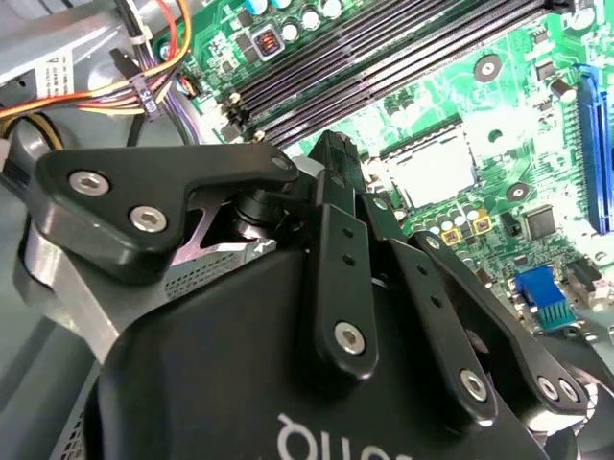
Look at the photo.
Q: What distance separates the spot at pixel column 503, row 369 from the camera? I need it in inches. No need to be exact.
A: 4 in
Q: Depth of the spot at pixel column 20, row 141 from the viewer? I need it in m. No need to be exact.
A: 0.19 m
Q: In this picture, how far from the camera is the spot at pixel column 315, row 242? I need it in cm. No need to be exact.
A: 9 cm
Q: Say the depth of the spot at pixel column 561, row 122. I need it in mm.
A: 184 mm
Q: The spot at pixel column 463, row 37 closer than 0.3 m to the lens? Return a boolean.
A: True
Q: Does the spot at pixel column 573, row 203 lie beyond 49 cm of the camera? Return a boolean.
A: False
